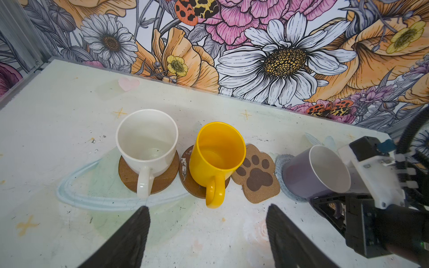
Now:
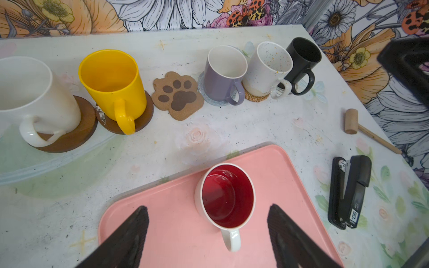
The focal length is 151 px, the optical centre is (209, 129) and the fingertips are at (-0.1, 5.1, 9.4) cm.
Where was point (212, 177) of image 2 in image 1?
out of view
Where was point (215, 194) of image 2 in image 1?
out of view
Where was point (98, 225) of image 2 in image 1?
out of view
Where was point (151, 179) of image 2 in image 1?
out of view
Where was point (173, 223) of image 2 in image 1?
out of view
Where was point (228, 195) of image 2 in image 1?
out of view
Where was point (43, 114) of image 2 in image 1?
[155, 167]
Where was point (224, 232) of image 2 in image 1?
out of view
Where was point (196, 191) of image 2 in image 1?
out of view
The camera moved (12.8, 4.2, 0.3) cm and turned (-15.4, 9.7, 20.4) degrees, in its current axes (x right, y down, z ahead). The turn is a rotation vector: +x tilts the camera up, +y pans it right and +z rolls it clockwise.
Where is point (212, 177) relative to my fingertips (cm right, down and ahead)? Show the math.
In image 1: out of view, so can't triangulate
Estimated depth ≈ 29.6 cm
Right of the camera ≈ 0.6 cm
Down from the camera ≈ 8.9 cm
Offset = (right, down, depth) − fingertips = (0.6, 8.9, 29.6) − (-0.1, 5.1, 9.4) = (0.7, 3.8, 20.2) cm
Between the fingers? no
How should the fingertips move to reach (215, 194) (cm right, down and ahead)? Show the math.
In image 1: out of view, so can't triangulate
Estimated depth ≈ 28.5 cm
Right of the camera ≈ 1.1 cm
Down from the camera ≈ 11.6 cm
Offset = (right, down, depth) − fingertips = (1.1, 11.6, 28.5) − (-0.1, 5.1, 9.4) = (1.2, 6.5, 19.1) cm
Between the fingers? no
